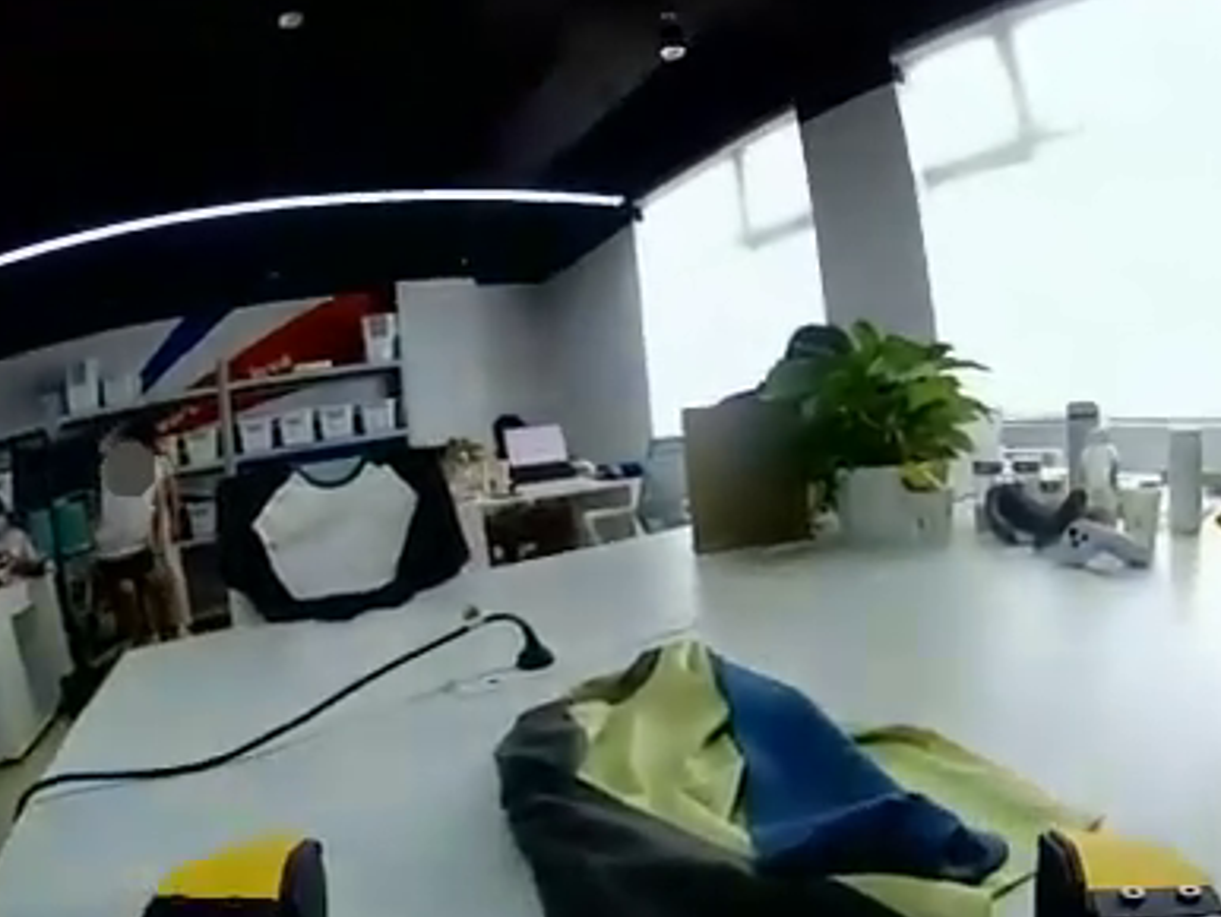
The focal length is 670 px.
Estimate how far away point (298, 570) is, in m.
1.034
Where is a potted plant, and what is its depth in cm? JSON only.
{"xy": [887, 406], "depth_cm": 98.2}
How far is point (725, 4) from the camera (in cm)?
213.0
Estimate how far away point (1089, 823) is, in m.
0.275
